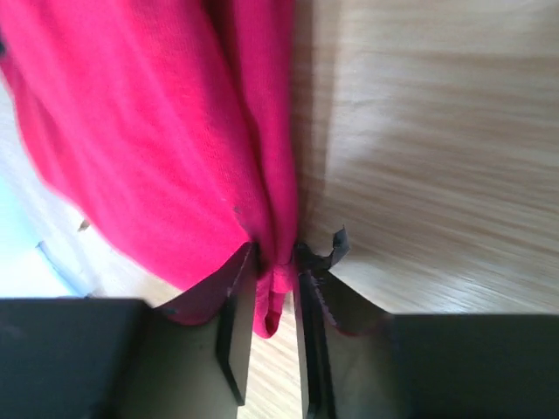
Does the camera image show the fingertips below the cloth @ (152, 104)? Yes.
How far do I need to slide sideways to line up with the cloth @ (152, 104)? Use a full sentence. The left/right displacement of the cloth @ (152, 104) relative to the tool tip is 5.0 centimeters to the left.
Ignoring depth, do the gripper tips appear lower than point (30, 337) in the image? No.
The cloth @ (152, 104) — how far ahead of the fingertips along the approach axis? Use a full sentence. The fingertips would draw level with the cloth @ (152, 104) after a forward move of 4.1 centimeters.
